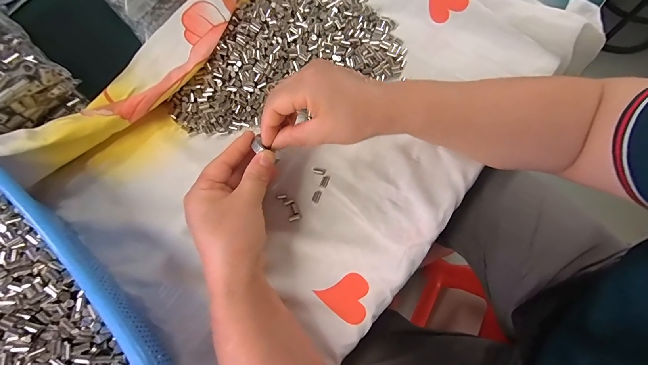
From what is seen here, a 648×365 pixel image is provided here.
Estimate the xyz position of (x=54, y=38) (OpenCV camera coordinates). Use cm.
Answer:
(-39.3, -21.1, 44.7)

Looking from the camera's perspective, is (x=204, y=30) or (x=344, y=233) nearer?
(x=344, y=233)

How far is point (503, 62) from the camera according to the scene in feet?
1.151

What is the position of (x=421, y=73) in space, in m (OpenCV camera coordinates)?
(0.113, -0.125, 0.352)

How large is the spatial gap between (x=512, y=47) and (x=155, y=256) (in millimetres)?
444

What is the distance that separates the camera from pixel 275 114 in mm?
246

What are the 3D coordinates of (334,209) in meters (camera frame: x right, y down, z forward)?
(0.010, 0.027, 0.304)

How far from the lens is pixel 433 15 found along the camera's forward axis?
0.372 metres

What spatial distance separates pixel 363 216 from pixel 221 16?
26.7 centimetres

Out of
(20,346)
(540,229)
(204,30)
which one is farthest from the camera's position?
(540,229)

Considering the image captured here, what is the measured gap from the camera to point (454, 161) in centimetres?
31.4

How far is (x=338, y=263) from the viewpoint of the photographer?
0.931 feet

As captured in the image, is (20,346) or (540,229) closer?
(20,346)

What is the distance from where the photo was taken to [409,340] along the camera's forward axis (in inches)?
16.97

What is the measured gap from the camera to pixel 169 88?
0.312 metres

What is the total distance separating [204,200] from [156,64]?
0.195m

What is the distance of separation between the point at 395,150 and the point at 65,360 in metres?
0.323

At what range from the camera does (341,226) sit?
29.7cm

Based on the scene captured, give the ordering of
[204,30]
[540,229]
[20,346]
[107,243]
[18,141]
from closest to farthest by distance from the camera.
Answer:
[20,346] → [18,141] → [107,243] → [204,30] → [540,229]

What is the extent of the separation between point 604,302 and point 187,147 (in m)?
0.398

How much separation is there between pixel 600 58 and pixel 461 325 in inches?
50.75

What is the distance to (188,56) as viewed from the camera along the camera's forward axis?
335mm

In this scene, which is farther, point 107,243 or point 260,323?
point 107,243
